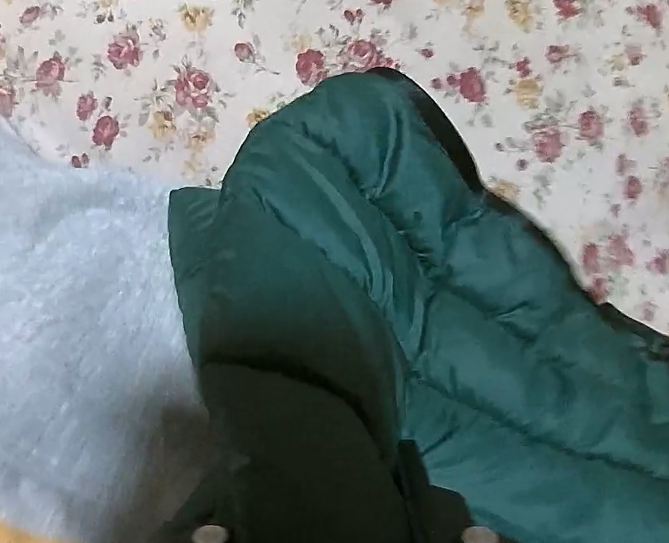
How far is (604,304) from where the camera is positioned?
0.336 m

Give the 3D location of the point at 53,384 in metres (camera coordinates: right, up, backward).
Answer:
(-0.116, -0.041, -0.155)

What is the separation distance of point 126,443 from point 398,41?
0.294 metres

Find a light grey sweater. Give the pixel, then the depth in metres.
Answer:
(4,323), 0.152 metres

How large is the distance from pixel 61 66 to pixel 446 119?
275mm

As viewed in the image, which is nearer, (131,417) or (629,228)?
(131,417)

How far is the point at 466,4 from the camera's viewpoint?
0.283m

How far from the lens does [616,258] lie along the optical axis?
1.103ft

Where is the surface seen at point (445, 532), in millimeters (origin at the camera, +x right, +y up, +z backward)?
(22, -51, -77)

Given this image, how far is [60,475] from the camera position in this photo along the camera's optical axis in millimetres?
139

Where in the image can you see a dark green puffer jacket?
[567, 367]

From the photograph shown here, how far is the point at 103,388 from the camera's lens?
175 mm

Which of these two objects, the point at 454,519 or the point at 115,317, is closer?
the point at 454,519

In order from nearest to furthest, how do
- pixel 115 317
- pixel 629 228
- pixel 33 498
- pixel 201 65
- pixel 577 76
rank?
pixel 33 498 < pixel 115 317 < pixel 201 65 < pixel 577 76 < pixel 629 228

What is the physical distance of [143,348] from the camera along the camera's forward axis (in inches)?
7.70

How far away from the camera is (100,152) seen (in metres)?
0.266

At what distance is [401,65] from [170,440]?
0.888 ft

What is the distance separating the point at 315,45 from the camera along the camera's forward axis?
0.286 meters

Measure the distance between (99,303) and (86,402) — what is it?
50mm
